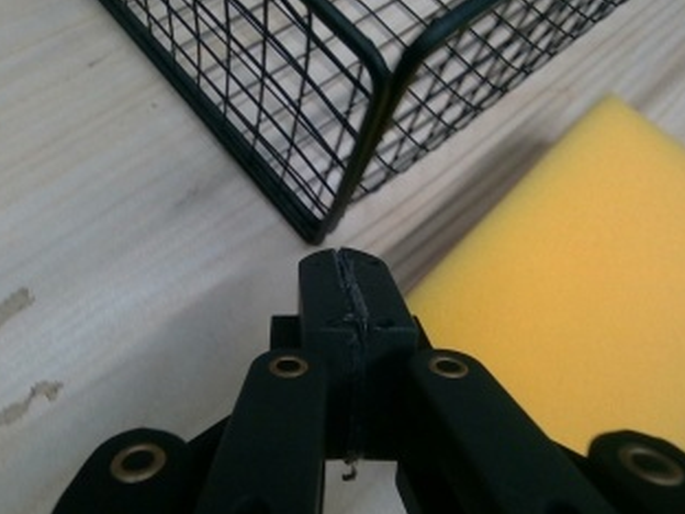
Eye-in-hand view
Comparing how far the spot at (251,135) and the sponge at (600,291) are from the camera, the farther is the spot at (251,135).
Comparing how far the spot at (613,308) and the spot at (398,194) are from the camera, the farther is the spot at (398,194).
The spot at (117,238) sits 13.4 cm from the camera.
The spot at (176,229) appears at a camera distance of 13.8 cm.
